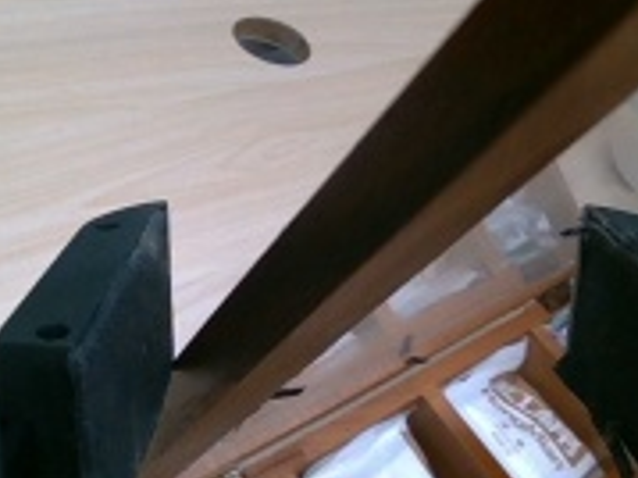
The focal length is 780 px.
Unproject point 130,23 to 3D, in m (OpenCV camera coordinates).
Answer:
(-0.107, -0.122, 0.435)

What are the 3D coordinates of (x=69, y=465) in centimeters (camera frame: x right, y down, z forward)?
(-2.2, 2.0, 6.9)

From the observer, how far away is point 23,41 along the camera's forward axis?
0.39 meters

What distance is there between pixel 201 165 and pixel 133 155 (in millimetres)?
32

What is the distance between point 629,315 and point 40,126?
0.32m

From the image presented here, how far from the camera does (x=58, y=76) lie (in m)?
0.38

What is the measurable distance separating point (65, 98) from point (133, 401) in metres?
0.32

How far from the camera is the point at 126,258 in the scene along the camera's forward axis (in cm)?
8.0

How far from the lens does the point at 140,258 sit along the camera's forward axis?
0.08 metres

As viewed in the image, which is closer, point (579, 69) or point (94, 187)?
point (579, 69)

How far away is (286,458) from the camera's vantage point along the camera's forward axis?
0.23m

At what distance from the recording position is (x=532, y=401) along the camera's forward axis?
29.2cm

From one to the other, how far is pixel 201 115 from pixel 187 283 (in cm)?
11.4

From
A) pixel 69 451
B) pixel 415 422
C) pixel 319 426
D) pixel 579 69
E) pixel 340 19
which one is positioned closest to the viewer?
pixel 579 69

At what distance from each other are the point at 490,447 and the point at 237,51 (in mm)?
280

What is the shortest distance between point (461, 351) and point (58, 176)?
0.19 metres

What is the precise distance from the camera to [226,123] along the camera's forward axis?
0.40 metres

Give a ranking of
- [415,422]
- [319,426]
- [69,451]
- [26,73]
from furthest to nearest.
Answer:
1. [26,73]
2. [415,422]
3. [319,426]
4. [69,451]

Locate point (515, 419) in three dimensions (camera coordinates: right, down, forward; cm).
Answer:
(7.0, 6.4, 27.9)

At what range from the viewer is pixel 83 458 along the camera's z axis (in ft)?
0.23

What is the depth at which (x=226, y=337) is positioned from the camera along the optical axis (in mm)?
88

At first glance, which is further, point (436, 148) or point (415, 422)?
point (415, 422)

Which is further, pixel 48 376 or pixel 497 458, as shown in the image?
pixel 497 458
